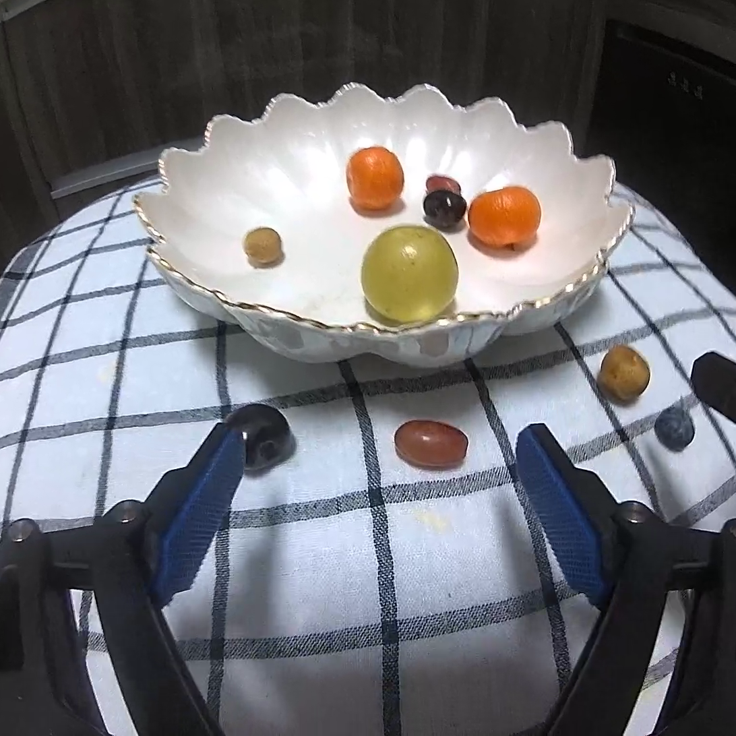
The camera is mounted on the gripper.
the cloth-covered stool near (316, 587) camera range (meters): 0.125
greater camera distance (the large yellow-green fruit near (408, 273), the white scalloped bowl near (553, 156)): white scalloped bowl
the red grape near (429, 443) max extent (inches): 1.2
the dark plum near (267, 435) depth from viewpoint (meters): 0.152
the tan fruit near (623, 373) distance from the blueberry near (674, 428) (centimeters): 3.9
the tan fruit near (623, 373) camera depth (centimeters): 16.8
